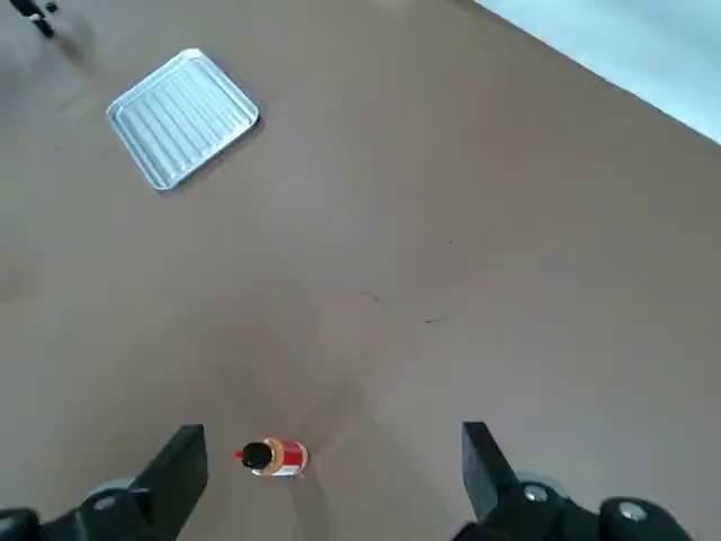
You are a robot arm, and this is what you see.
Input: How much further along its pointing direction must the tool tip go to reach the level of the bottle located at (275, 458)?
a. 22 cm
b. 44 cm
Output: a
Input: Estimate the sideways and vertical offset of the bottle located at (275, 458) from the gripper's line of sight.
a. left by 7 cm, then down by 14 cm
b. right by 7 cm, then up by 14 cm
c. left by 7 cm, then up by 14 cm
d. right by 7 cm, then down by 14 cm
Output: a
